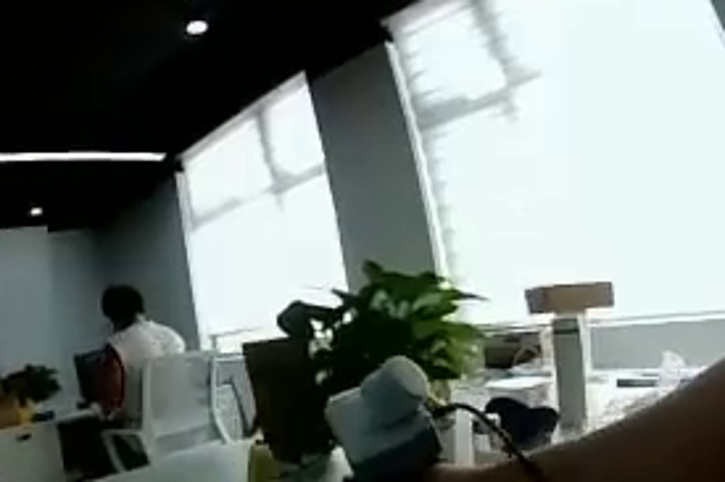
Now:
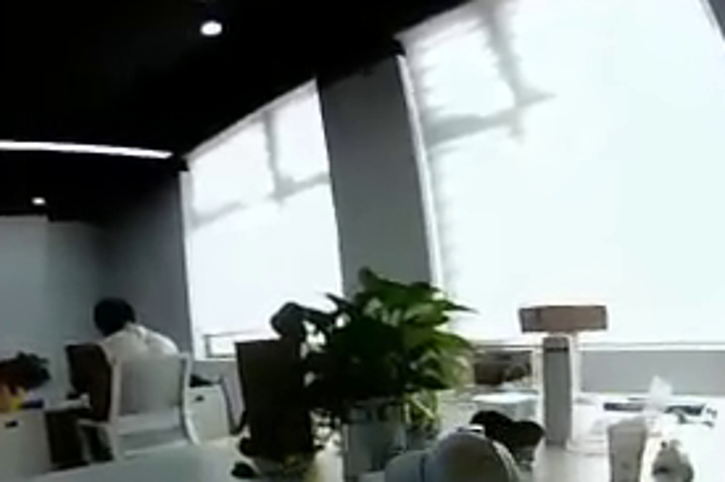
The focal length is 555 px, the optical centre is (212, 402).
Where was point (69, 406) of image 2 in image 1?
[80, 416]
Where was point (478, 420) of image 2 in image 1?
[493, 407]
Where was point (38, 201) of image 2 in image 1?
[36, 211]
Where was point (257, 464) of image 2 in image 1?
[272, 466]
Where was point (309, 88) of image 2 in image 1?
[299, 80]
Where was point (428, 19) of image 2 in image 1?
[414, 3]
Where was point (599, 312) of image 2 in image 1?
[605, 288]
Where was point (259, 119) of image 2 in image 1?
[252, 115]
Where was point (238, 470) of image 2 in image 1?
[252, 473]
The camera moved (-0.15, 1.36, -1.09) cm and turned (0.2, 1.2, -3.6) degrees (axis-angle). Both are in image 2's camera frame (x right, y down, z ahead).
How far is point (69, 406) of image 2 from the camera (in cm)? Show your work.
Same point in image 1: (80, 416)
Lens distortion: small
With the camera's turn undone = (80, 416) rotated by (-0.2, -1.2, 3.6) degrees = (67, 409)
Shift in y = 409 - 406 = 3 px, too small to triangulate
Depth: about 302.0 cm
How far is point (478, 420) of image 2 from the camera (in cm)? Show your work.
Same point in image 1: (493, 407)
Lens distortion: too large to triangulate
Depth: about 92.8 cm
